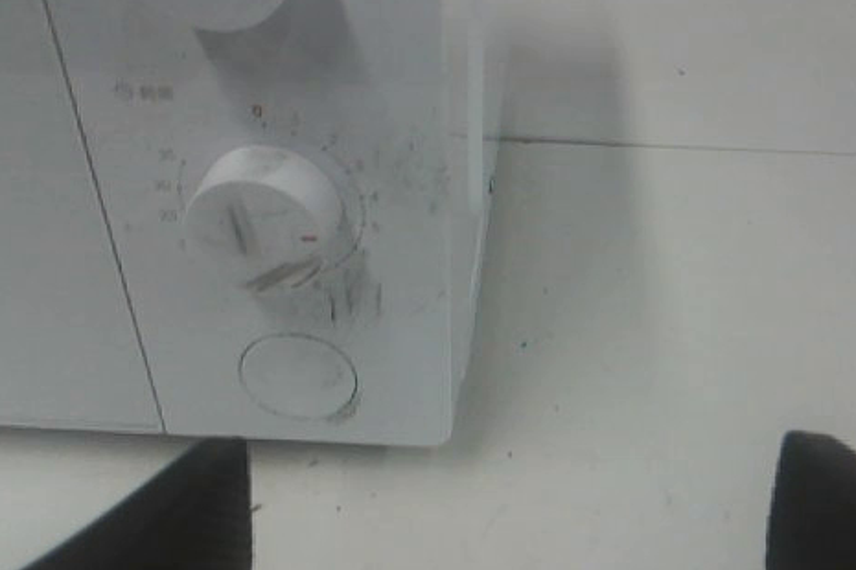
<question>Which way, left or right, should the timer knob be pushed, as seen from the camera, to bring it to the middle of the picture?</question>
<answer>right</answer>
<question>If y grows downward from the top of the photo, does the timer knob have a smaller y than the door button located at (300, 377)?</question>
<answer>yes</answer>
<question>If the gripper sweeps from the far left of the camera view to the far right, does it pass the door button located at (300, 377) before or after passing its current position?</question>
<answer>before</answer>
